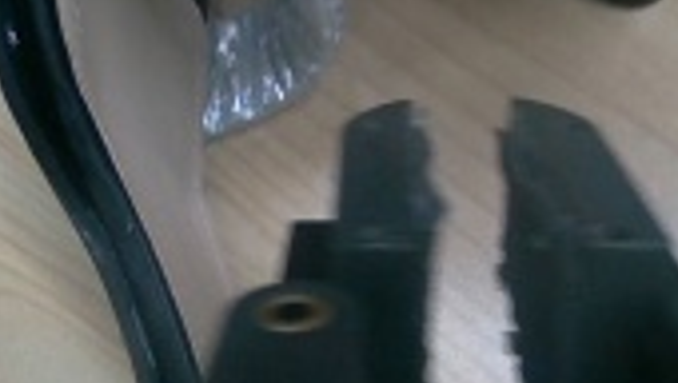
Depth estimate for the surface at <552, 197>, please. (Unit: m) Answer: 0.085 meters
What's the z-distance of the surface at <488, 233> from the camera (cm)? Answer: 20.9 centimeters
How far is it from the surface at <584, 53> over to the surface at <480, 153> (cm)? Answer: 3.9 centimeters
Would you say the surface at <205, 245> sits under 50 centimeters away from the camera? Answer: yep
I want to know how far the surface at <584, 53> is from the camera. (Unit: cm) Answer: 22.0 centimeters
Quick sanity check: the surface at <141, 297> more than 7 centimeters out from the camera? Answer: yep
